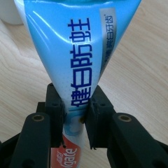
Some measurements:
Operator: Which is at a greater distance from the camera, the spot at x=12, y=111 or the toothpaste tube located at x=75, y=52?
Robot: The spot at x=12, y=111.
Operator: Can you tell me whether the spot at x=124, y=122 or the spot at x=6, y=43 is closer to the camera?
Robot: The spot at x=124, y=122.
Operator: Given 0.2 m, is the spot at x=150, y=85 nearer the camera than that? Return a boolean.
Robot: False
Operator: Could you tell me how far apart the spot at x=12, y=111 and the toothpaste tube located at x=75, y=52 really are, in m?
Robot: 0.175 m.
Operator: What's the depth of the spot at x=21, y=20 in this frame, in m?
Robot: 0.207 m.
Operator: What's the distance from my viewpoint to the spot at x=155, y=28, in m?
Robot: 0.257 m.
